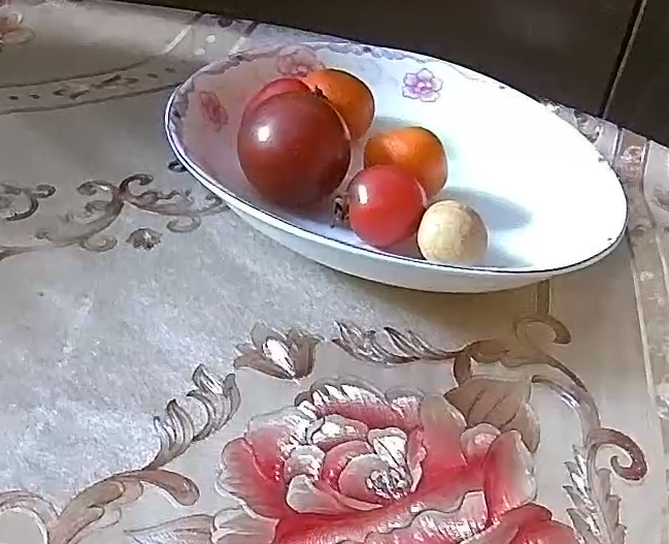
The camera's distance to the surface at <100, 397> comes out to 21.3 centimeters.
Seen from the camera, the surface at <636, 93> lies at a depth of 39.3 centimeters.
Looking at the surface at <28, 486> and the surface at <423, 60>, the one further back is the surface at <423, 60>.
